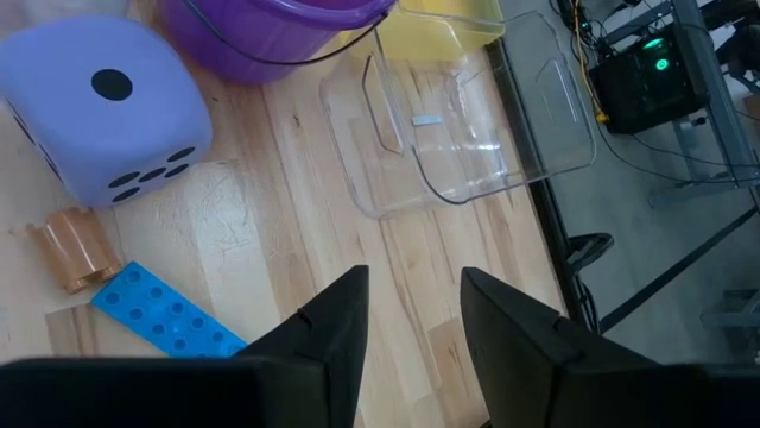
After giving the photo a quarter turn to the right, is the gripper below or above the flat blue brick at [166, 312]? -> below
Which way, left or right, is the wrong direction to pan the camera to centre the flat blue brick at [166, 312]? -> right
